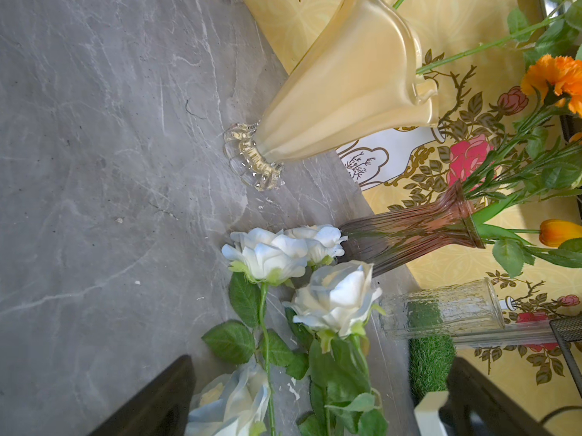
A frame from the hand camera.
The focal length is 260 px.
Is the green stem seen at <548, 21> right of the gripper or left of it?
right
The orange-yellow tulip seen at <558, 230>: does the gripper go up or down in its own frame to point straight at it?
down
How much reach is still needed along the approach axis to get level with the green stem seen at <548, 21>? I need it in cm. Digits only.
29.8
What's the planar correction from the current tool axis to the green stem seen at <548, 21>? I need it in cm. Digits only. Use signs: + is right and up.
26.3, 14.8
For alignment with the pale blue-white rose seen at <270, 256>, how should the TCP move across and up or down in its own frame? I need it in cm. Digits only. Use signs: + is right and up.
-4.7, -5.6
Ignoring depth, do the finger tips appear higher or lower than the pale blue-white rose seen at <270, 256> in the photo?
lower
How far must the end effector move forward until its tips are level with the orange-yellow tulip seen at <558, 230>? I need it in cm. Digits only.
22.9
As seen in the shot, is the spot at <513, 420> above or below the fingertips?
below
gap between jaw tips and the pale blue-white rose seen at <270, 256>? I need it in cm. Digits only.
17.2
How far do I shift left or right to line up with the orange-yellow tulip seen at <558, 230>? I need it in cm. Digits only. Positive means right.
30.9
